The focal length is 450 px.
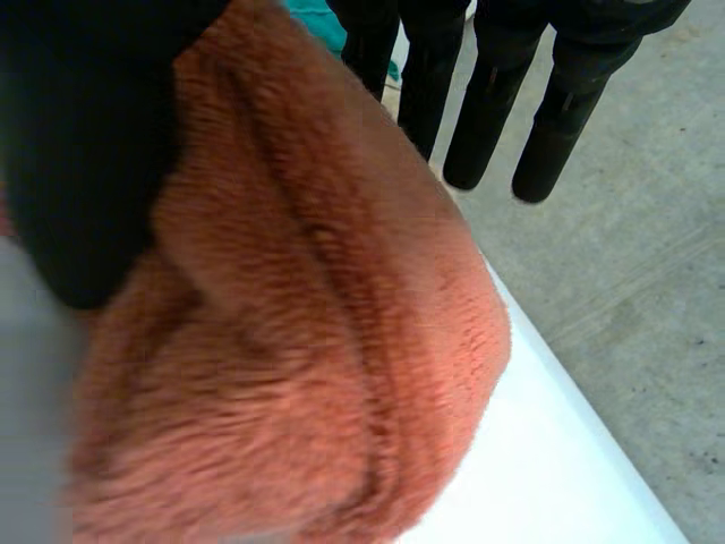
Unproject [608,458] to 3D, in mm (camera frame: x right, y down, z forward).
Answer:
(253, 192, 446)

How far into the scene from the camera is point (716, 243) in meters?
0.555

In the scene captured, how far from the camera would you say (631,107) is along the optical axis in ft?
2.129

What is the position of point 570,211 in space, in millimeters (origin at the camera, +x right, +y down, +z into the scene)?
(317, -85, 666)

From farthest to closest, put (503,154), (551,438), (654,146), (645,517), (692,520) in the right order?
(503,154)
(654,146)
(692,520)
(645,517)
(551,438)

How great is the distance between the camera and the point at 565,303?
64.1 centimetres

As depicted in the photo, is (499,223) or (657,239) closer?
(657,239)

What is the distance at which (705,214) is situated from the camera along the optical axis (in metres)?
0.568

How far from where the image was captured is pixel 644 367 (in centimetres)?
56.8

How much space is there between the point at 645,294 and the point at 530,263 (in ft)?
0.513

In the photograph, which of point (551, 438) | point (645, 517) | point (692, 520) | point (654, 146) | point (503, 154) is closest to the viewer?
point (551, 438)

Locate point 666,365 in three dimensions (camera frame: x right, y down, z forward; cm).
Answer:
(38.7, 12.2, 55.6)

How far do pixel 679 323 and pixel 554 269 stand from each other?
6.62 inches

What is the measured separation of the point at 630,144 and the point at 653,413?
0.371 meters

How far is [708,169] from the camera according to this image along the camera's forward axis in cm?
57.7

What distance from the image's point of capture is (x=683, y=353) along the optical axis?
549 millimetres

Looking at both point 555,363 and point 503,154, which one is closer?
point 555,363

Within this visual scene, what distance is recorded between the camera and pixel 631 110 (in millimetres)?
648

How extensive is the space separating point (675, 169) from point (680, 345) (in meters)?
0.236

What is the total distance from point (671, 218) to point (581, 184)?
0.127 meters

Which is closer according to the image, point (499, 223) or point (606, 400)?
point (606, 400)

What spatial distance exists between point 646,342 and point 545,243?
0.192m

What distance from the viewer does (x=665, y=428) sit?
54.2 cm
